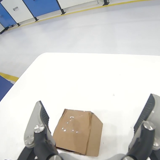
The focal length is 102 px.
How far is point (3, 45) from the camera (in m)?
3.459
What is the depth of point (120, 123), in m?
0.263
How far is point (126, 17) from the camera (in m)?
1.879
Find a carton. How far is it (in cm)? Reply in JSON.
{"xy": [76, 134], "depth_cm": 19.0}
